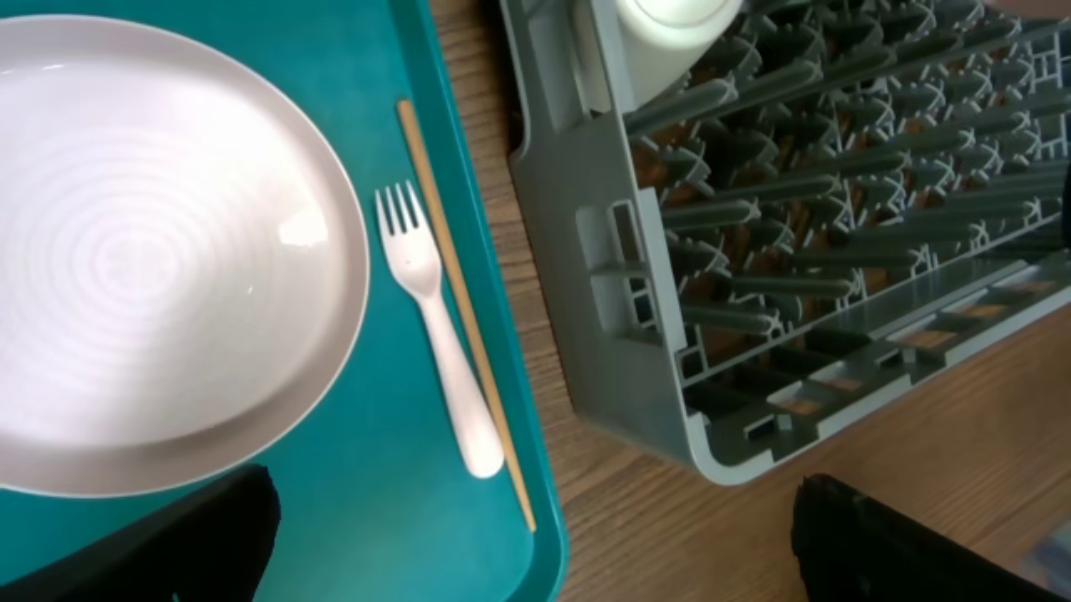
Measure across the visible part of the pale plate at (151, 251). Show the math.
Actual size ≈ 18.4 cm
Opposite edges: (184, 37), (184, 484)
Size in pixels = 484 - 37 = 447 px
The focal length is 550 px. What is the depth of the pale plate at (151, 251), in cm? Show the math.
Depth = focal length * actual size / size in pixels = 550 * 18.4 / 447 = 22.6 cm
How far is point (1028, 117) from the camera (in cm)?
36.8
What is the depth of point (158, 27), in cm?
22.7
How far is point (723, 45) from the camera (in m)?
0.309
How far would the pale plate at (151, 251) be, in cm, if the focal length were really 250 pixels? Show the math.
Depth = focal length * actual size / size in pixels = 250 * 18.4 / 447 = 10.3 cm
